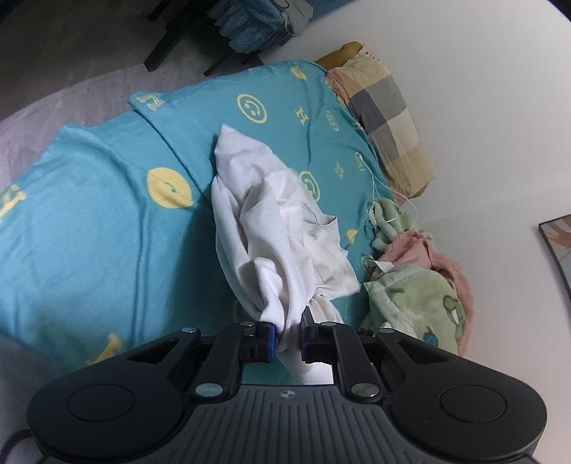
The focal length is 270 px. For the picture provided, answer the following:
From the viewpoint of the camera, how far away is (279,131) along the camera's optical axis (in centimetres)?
53.1

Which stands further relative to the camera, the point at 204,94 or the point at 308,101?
the point at 308,101

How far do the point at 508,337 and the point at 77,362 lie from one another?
121.4 cm

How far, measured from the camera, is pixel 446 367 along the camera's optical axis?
0.063 meters

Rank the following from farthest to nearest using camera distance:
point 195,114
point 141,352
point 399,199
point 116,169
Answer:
point 399,199 → point 195,114 → point 116,169 → point 141,352

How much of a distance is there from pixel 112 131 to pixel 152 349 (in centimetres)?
30.6

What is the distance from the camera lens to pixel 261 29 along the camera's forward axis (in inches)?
29.52

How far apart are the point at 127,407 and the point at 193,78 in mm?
1166

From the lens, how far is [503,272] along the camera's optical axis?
92.8 cm

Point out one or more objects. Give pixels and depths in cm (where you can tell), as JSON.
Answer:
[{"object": "crumpled white garment", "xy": [271, 221]}, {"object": "checked pillow", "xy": [389, 118], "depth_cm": 98.5}, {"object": "teal bedsheet", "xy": [89, 232], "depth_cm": 20.9}]

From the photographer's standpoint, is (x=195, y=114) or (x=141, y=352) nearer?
(x=141, y=352)

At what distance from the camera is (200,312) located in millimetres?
298

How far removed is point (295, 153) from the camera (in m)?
0.561

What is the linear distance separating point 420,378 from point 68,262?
0.274 m

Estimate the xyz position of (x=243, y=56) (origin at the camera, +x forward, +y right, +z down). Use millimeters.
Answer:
(1123, -234, -1019)

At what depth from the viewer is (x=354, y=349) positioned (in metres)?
0.082

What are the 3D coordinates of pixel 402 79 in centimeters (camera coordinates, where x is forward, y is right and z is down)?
(102.5, 56.1, -83.6)

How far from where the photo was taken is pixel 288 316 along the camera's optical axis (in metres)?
0.140
